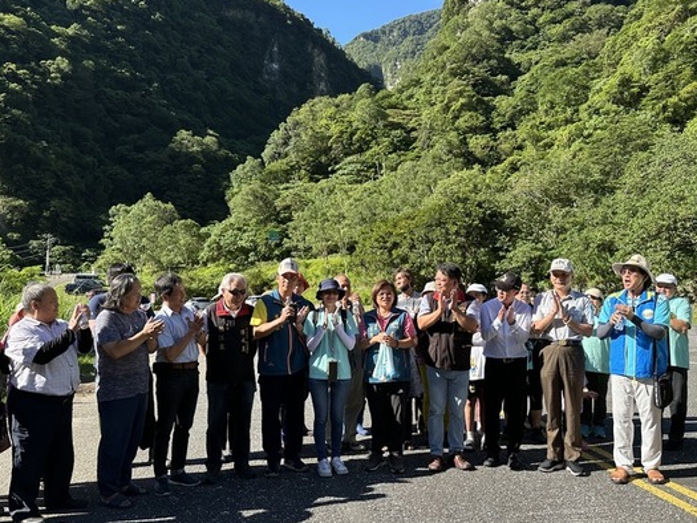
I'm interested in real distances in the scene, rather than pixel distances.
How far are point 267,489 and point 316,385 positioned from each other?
102 cm

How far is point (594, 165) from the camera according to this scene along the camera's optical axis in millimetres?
37488

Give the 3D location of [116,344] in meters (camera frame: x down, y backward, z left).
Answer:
(0.66, -4.41, 1.84)

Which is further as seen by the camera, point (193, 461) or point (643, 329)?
point (193, 461)

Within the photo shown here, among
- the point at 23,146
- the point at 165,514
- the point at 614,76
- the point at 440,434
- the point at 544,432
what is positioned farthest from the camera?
the point at 23,146

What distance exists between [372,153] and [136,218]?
3726 centimetres

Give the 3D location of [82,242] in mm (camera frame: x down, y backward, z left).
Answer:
(-2534, -73803, 35073)

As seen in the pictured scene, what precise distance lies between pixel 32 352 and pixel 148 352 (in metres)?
0.88

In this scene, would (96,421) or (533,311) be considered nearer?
(533,311)

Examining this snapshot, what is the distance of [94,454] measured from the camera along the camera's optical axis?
20.3 feet

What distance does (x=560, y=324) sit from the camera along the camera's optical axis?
5175 mm

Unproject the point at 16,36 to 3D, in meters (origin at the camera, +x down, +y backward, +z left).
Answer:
(-32.54, -81.28, 47.93)

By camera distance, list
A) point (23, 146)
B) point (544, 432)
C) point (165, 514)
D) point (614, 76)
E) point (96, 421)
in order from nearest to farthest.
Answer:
point (165, 514) → point (544, 432) → point (96, 421) → point (614, 76) → point (23, 146)

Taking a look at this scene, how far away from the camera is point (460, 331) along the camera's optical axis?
5.27 meters

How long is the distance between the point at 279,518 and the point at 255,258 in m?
50.3

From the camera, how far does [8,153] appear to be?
234 ft

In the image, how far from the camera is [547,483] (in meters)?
4.71

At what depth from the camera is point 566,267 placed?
5206mm

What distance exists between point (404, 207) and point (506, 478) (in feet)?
148

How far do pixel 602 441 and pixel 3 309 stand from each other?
10559 mm

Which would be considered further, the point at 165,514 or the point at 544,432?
the point at 544,432

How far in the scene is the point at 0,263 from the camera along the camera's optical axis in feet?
47.1

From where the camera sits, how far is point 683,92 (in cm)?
4845
